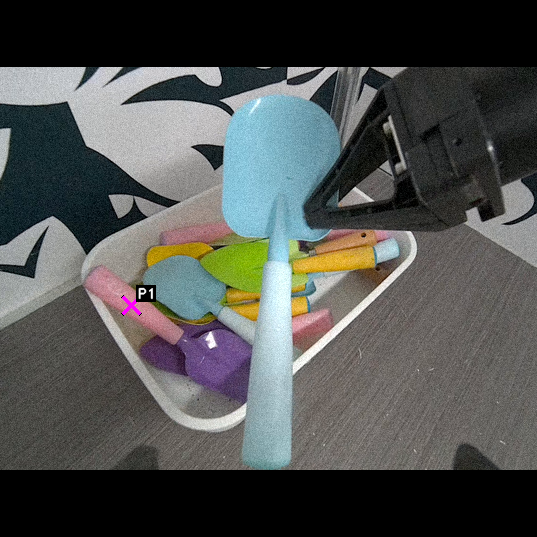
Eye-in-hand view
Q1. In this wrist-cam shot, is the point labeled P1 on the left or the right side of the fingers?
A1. Left

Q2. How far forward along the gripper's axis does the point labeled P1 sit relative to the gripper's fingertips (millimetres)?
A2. 213 mm

